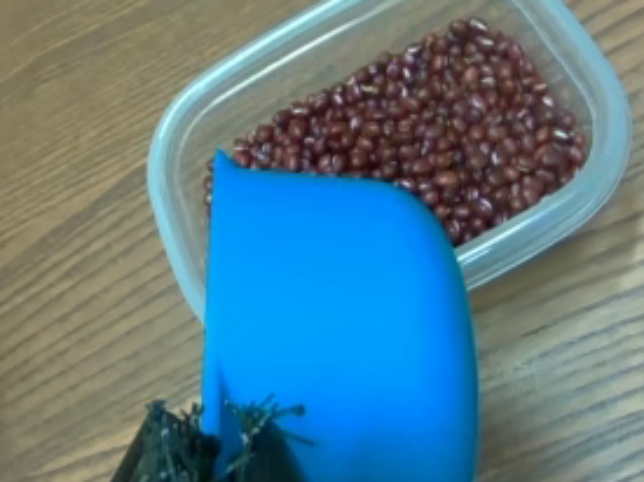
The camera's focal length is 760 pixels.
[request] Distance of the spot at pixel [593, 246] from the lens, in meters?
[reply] 0.301 meters
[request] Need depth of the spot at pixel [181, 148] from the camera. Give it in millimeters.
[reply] 290 millimeters
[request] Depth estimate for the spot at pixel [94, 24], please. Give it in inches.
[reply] 16.2 inches
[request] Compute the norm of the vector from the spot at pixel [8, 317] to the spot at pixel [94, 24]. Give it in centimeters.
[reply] 16.9 centimeters
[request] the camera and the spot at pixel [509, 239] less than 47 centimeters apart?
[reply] Yes
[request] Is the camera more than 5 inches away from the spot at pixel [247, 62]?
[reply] Yes
